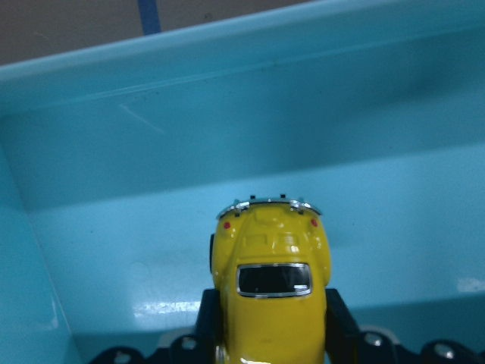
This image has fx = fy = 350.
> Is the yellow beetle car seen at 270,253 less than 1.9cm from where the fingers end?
no
